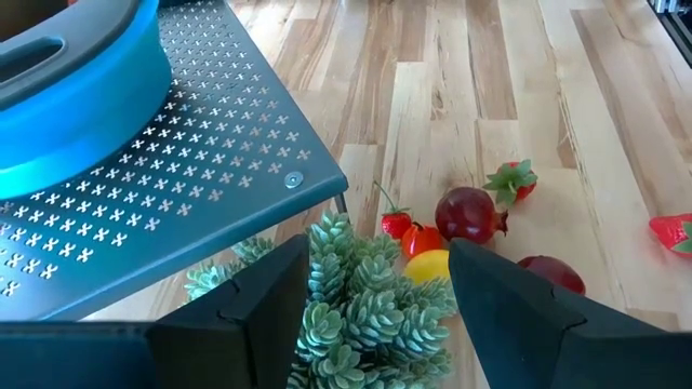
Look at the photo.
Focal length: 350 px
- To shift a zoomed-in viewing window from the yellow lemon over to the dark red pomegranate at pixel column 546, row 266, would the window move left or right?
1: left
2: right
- 2
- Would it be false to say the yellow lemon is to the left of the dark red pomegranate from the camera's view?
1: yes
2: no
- 2
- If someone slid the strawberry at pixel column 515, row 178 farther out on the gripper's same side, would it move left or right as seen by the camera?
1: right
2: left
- 1
